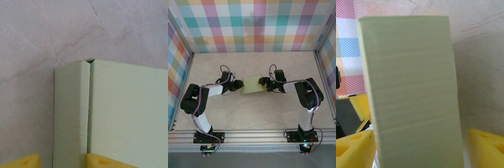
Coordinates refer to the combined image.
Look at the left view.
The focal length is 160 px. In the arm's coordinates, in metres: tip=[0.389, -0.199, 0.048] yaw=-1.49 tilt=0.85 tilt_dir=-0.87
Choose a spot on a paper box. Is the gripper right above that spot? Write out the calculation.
Paper box: pixel (130, 125)
Where the gripper would land: (34, 151)
Error right in the image ≈ 0.051 m
Error up in the image ≈ 0.017 m
Image right, in the arm's axes = (cos(yaw), sin(yaw)) = (cos(-1.49), sin(-1.49)) = (0.081, -0.997)
Image up, in the arm's axes = (-sin(yaw), cos(yaw)) = (0.997, 0.081)
Move = error right × image right + error up × image up = 0.051 × (0.081, -0.997) + 0.017 × (0.997, 0.081) = (0.021, -0.049) m
New position = tip + move = (0.389, -0.199) + (0.021, -0.049) = (0.410, -0.248) m
Distance to move = √(0.021² + (-0.049)²) = 0.053 m
Lined up (within 0.02 m)? 0.053 ≥ 0.02, so no
